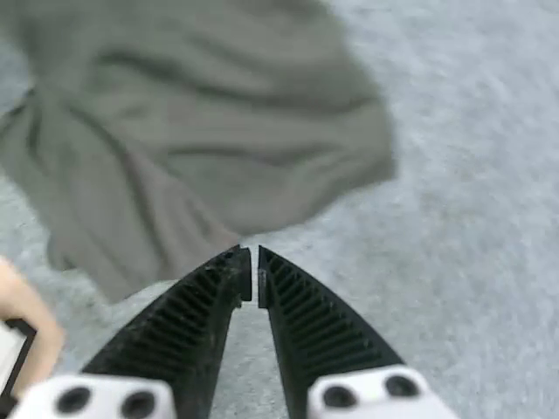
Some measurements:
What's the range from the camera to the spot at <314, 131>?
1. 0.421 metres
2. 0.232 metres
2. 0.232 metres
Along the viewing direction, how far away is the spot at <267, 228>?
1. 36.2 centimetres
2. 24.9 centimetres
2. 24.9 centimetres
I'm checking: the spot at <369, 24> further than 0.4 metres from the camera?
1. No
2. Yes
1. No
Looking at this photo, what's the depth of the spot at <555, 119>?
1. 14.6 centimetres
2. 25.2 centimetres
2. 25.2 centimetres
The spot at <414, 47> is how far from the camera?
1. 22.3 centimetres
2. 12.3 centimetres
1. 22.3 centimetres
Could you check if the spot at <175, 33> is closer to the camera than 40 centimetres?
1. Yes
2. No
1. Yes
